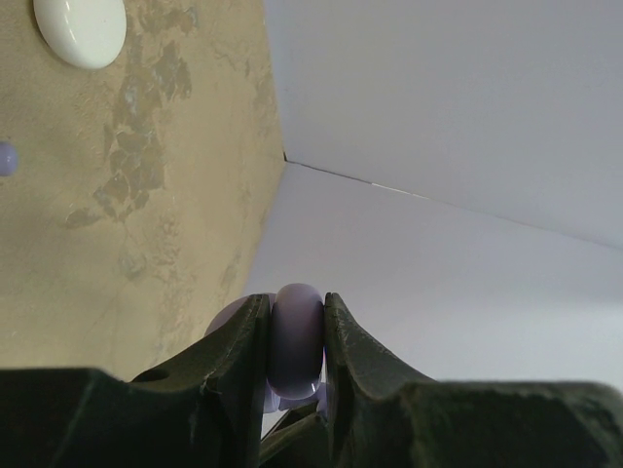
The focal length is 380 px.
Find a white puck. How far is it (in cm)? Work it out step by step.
Position in the image: (81, 29)
Opposite edges: (42, 34), (125, 34)
Size in the image = 125 - 42 = 83 px
Real size ≈ 4.1 cm
Distance from the camera = focal length · real size / size in the image = 380 · 4.1 / 83 = 18.8 cm
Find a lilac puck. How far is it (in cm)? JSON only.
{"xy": [297, 332], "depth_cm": 12.8}
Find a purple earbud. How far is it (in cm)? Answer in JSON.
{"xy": [5, 159], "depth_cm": 17.1}
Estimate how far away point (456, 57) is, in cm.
49.7
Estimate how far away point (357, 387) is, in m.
0.062
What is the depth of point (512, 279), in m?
0.862
